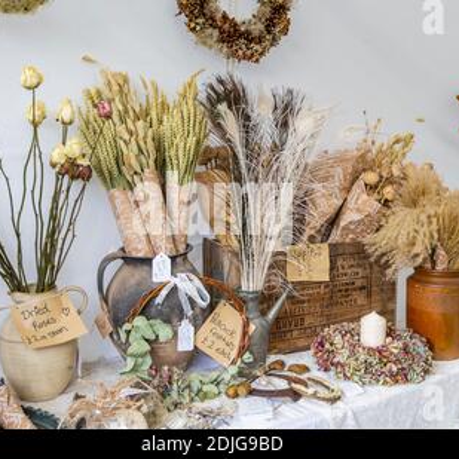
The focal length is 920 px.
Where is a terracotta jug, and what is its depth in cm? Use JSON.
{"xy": [37, 361], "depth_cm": 208.8}
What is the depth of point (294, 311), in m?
2.363
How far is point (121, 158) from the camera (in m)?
2.194
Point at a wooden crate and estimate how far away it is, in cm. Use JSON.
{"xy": [314, 297], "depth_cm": 237.8}
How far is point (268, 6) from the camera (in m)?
2.528
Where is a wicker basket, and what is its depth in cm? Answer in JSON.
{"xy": [171, 346], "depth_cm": 217.5}
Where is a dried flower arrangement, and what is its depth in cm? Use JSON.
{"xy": [262, 165], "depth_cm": 225.7}
